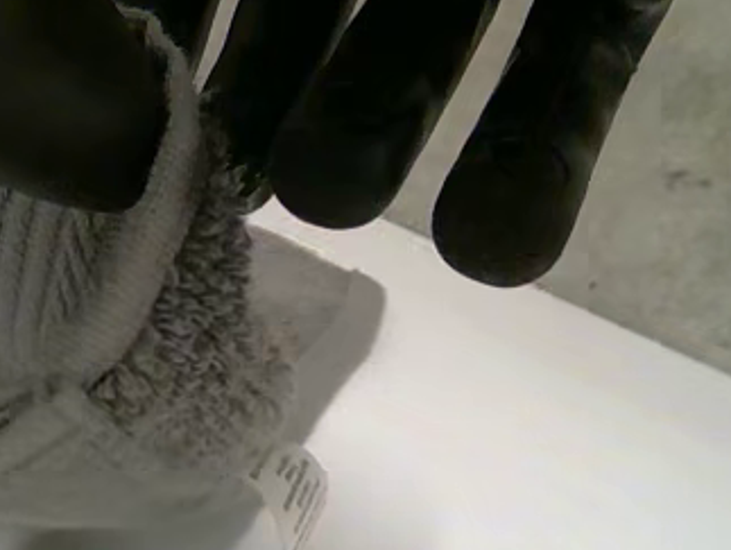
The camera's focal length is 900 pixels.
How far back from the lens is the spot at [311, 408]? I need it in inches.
16.1 inches.
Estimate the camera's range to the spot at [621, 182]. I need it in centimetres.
63.6 centimetres.
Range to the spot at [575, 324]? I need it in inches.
24.1 inches.
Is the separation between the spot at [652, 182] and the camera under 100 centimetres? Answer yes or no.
Yes.
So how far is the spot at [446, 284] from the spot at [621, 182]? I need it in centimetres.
14.6 centimetres.
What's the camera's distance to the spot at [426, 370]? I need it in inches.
18.8 inches.
